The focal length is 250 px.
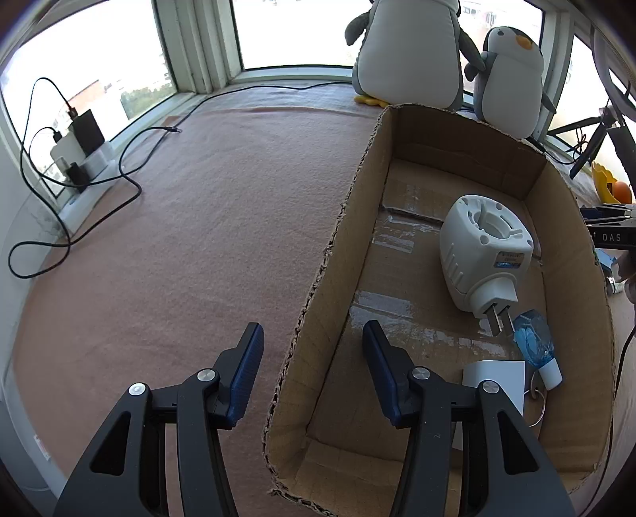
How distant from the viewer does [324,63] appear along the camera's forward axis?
1.271ft

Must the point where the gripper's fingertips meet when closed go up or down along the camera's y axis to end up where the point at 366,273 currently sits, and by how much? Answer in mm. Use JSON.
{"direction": "up", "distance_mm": 29}

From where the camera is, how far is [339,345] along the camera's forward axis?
0.126 meters

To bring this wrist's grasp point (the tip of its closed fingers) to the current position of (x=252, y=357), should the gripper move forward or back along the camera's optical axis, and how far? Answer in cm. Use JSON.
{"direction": "back", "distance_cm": 3.1}

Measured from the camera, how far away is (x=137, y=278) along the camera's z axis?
0.163 metres

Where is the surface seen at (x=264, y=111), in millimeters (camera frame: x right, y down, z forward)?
(-73, -229, 308)

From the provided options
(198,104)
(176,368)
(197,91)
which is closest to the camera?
(176,368)

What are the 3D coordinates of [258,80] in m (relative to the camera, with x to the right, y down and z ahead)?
(-0.121, -0.405, 0.416)

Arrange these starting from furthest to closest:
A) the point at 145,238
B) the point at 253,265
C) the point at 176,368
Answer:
the point at 145,238
the point at 253,265
the point at 176,368

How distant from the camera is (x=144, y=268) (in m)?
0.168

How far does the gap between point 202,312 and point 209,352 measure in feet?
0.091

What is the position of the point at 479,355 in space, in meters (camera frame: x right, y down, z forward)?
(0.099, 0.054, 0.114)

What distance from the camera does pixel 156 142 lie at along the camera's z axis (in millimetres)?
298

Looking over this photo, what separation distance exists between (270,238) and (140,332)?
0.120 meters

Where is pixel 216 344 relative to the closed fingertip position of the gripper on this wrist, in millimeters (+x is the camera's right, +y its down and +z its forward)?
(-59, 13, 4)

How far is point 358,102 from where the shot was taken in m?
0.317

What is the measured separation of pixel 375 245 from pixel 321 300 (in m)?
0.086

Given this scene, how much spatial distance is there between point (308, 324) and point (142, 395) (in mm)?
66

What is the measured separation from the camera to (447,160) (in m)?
0.197

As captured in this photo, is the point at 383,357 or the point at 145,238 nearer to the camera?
the point at 383,357

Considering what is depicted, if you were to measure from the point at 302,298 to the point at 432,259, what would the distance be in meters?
0.091

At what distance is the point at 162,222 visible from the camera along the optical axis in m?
0.194

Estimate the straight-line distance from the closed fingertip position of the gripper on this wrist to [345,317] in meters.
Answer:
0.019

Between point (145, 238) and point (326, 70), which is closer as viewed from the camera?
point (145, 238)

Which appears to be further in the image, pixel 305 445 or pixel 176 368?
pixel 176 368

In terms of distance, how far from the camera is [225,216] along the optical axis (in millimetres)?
190

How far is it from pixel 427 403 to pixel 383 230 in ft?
0.418
